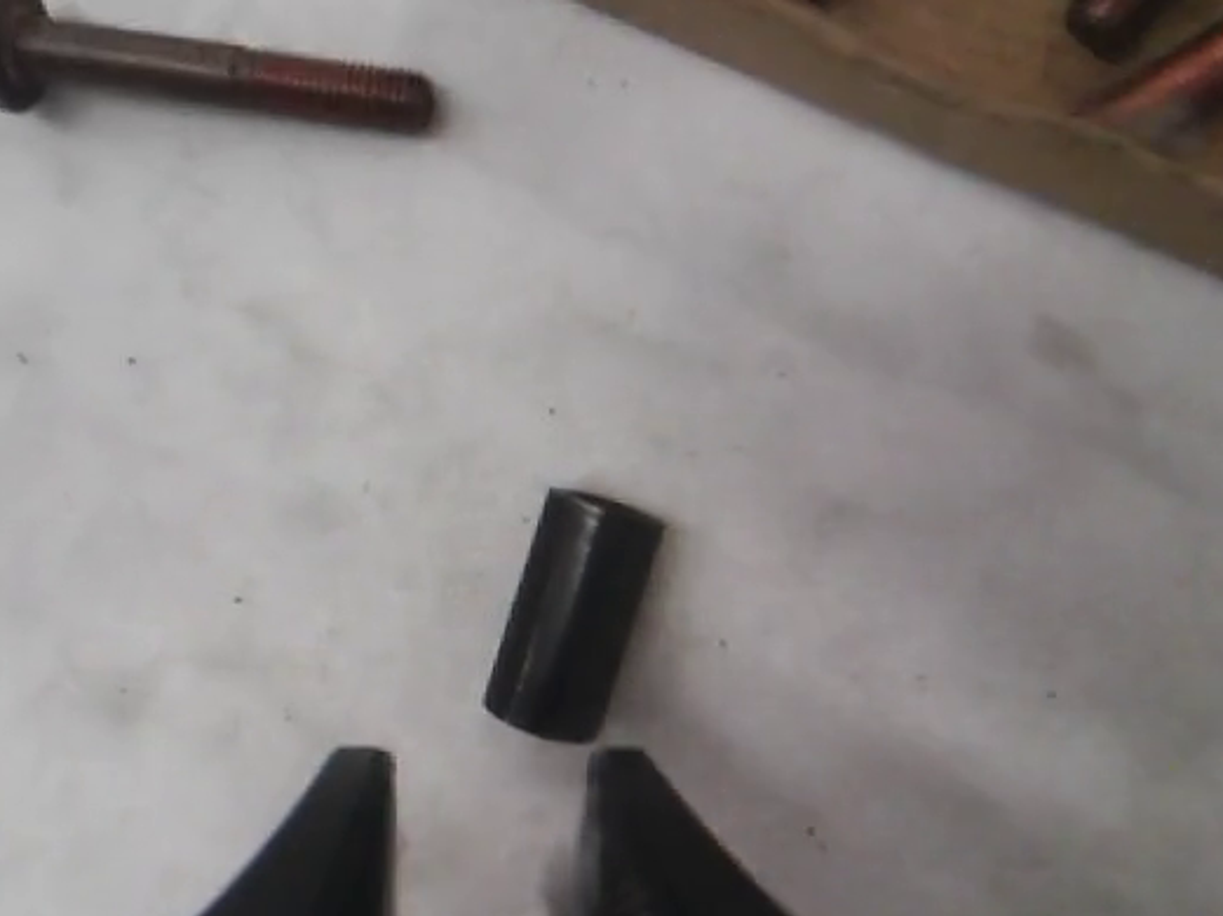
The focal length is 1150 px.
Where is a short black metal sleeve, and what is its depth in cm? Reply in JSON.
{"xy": [571, 614], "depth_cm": 16.3}
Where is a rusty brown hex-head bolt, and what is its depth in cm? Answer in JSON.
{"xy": [191, 71], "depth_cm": 17.6}
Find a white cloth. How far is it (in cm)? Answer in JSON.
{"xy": [97, 468], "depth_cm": 18.8}
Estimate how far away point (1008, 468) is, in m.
0.16
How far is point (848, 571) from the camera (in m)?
0.17
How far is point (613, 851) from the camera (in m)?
0.10
